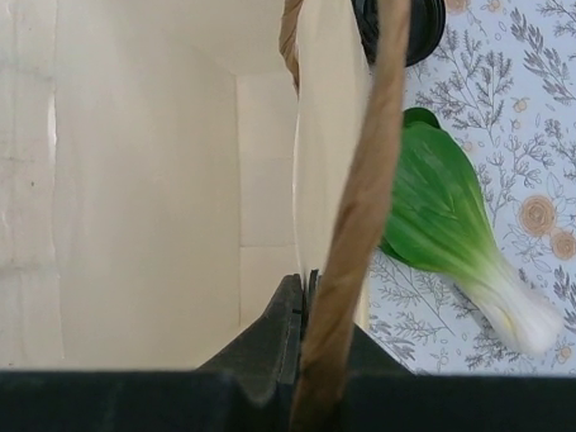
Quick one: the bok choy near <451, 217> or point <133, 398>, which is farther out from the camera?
the bok choy near <451, 217>
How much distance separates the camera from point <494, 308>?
0.416 metres
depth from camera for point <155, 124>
0.290 metres
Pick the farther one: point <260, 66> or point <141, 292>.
point <260, 66>
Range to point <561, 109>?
0.473 metres
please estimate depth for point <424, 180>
0.387 metres
